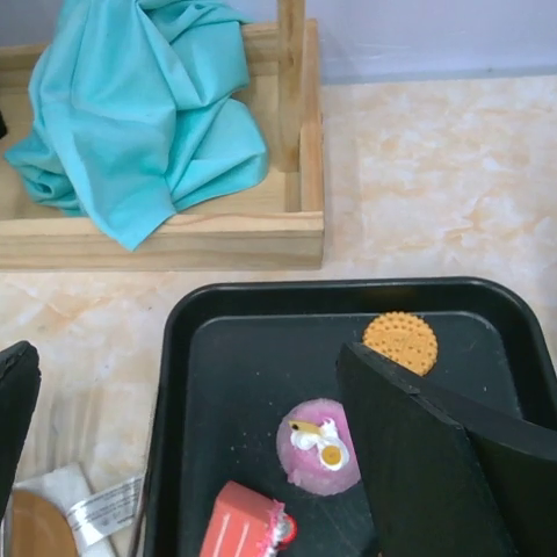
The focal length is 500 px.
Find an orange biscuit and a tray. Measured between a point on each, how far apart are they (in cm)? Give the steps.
Orange biscuit: pixel (400, 339), depth: about 33.2 cm
Tray: pixel (200, 349), depth: about 36.1 cm
Gap across the image: about 13.4 cm
Depth gap = 36.1 - 33.2 = 2.9 cm
Total distance = sqrt(gap across the image^2 + depth gap^2) = sqrt(13.4^2 + 2.9^2) = 13.7 cm
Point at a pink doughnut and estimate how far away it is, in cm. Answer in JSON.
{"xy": [319, 443], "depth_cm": 28.5}
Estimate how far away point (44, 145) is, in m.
0.396
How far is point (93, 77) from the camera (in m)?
0.397
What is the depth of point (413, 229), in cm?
38.8
